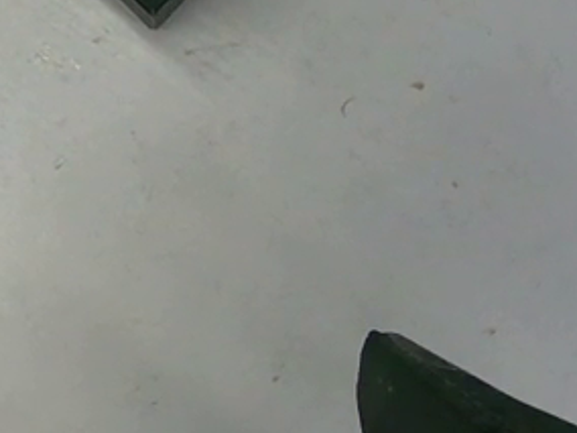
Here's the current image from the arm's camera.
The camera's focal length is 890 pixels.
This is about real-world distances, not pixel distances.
distance from the point at (315, 57) to the point at (508, 352) is roughly 0.147 metres
The point at (508, 352) appears at a camera distance of 0.388 metres.
The camera's distance to the point at (183, 218) comes out to 0.360 metres.
The point at (155, 149) and the point at (183, 218) are 0.030 metres apart.
In camera coordinates, the point at (445, 192) has a depth of 0.375 metres.
